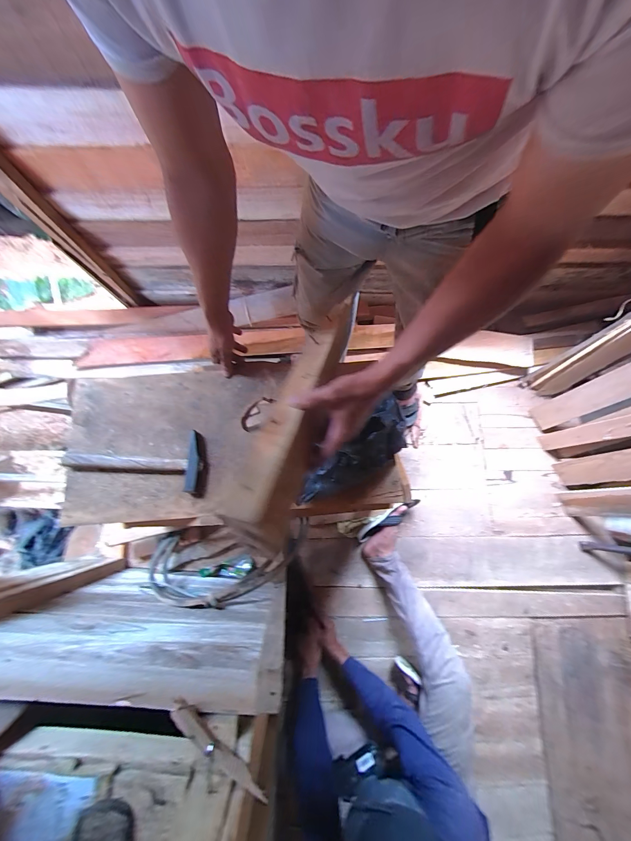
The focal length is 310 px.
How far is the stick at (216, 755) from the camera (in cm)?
39.8
